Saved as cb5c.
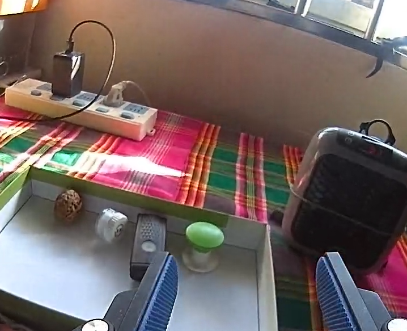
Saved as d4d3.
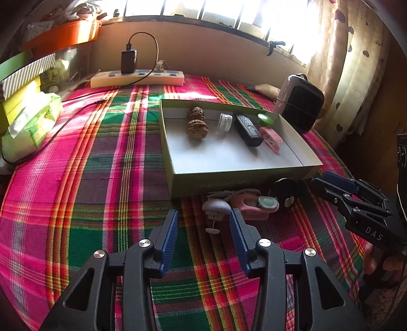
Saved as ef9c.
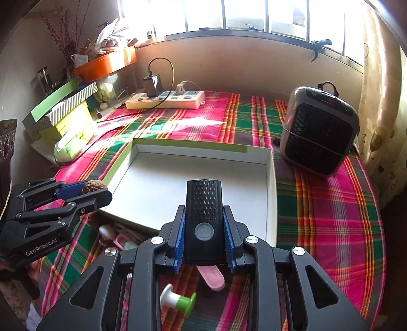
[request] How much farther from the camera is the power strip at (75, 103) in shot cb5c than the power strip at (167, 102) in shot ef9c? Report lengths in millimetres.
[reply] 95
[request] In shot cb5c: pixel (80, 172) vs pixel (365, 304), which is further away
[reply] pixel (80, 172)
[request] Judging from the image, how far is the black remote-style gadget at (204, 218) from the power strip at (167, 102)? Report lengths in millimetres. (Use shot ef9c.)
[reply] 378
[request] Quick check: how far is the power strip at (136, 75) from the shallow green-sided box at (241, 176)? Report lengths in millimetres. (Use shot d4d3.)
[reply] 353
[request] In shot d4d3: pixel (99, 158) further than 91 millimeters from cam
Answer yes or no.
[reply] Yes.
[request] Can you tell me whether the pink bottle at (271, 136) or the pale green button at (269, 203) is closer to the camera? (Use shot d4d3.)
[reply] pale green button
